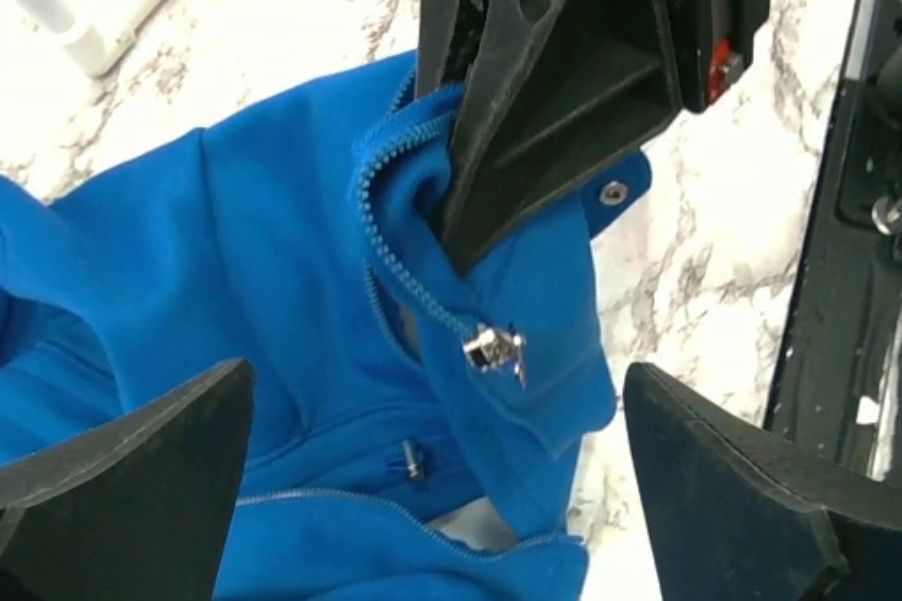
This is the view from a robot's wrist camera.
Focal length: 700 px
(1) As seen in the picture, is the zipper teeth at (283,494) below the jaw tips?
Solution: Yes.
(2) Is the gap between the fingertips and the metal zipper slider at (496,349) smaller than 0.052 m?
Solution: Yes.
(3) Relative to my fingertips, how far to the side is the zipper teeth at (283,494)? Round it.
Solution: Left 0.08 m.
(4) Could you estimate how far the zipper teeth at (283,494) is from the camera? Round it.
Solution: Around 0.34 m.
